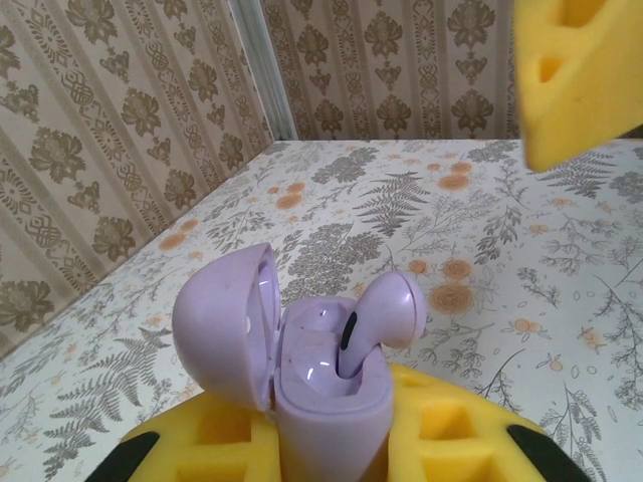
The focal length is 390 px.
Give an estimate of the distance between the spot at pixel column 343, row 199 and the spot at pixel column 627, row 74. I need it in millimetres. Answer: about 484 millimetres
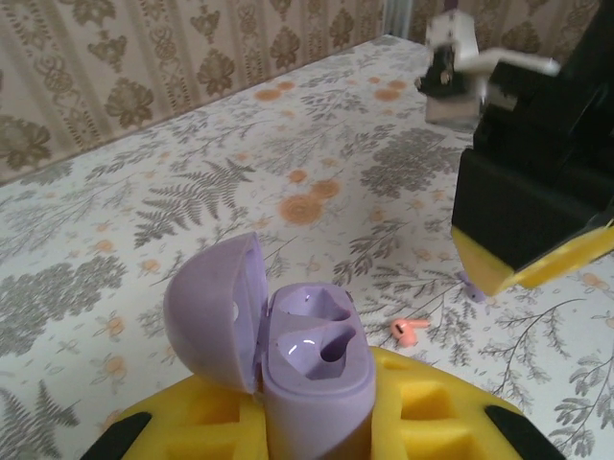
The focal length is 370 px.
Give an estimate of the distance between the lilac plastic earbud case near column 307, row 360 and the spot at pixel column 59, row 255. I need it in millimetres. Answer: about 367 millimetres
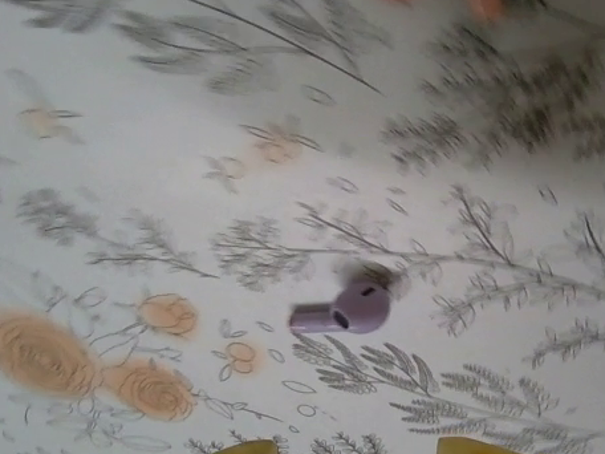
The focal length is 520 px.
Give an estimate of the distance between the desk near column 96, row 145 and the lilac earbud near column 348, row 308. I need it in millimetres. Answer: about 80 millimetres
